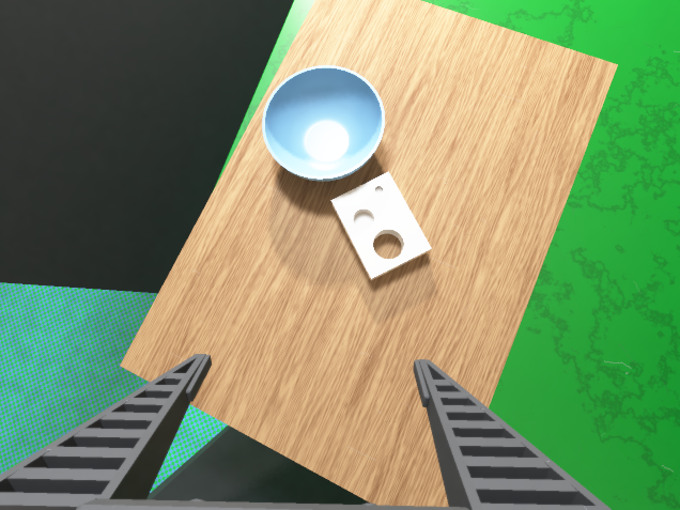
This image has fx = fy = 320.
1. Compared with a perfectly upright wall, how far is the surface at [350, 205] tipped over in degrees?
Approx. 90 degrees.
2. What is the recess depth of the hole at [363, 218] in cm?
Approx. 1.1 cm.
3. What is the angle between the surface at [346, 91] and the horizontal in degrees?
Approx. 60 degrees.
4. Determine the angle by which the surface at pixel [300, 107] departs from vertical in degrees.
Approx. 42 degrees.
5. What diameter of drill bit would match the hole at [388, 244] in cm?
Approx. 3.4 cm.
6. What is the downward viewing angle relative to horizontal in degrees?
Approx. 80 degrees.
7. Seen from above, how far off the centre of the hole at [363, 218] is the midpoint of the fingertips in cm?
Approx. 12.0 cm.
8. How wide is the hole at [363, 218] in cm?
Approx. 2.3 cm.
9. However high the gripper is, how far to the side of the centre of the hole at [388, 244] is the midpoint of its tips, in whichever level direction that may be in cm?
Approx. 10.2 cm.
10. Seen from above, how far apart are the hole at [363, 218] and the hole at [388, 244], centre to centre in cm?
Approx. 3.9 cm.
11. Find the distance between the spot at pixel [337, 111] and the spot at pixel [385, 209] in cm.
Approx. 14.2 cm.
